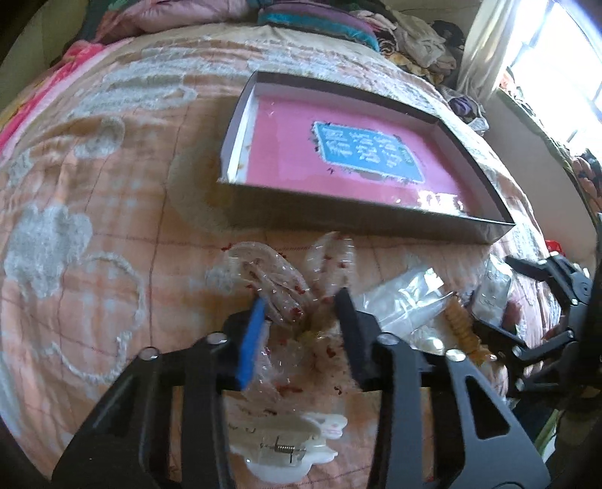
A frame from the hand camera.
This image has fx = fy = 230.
**Nearer to camera: the spot at pixel x=325, y=283, or the spot at pixel x=470, y=330? Reply in plain English.**
The spot at pixel x=325, y=283 is nearer.

**depth of the shallow grey box at pixel x=360, y=222
Roughly is fine. Reply in plain English.**
Close to 15 cm.

**distance camera the spot at pixel x=290, y=346
Roughly is fine. Reply in plain English.**
Close to 11 cm.

**Need depth of the spot at pixel x=379, y=274 from the camera. Roughly is fine. Reply in plain English.**
Its depth is about 16 cm.

**Tell me whether the spot at pixel x=173, y=357 is closer to the camera than the spot at pixel x=191, y=155.**
yes

